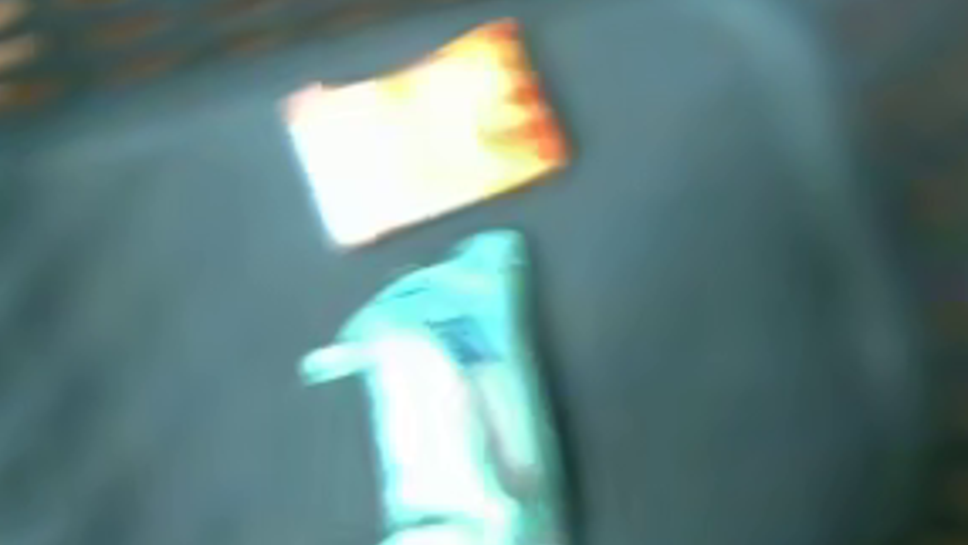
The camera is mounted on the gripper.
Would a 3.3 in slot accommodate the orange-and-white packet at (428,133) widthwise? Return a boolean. true
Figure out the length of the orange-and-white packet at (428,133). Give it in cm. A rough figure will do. 9 cm
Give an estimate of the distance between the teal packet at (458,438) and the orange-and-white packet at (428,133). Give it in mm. 104 mm
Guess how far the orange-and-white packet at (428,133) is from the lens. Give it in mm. 375 mm
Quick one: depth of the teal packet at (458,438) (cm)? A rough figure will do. 37 cm
